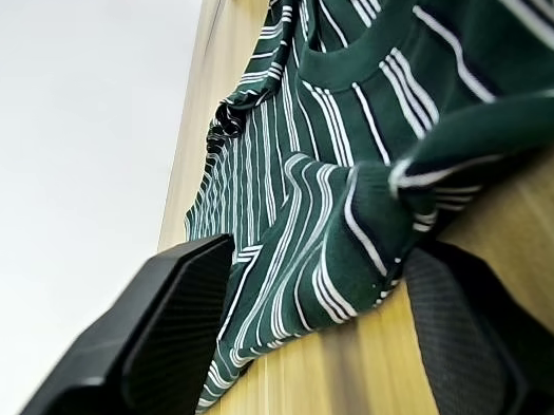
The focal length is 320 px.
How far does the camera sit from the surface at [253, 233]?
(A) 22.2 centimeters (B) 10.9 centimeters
A
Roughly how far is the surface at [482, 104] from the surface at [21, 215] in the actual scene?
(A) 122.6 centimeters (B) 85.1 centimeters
B
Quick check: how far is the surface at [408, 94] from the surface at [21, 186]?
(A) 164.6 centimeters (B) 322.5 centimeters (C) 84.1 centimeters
C
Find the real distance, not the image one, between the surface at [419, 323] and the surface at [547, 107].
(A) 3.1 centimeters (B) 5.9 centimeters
B
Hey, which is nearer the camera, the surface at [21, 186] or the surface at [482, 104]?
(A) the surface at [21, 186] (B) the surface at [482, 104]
B
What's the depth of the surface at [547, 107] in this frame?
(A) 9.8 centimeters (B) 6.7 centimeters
B
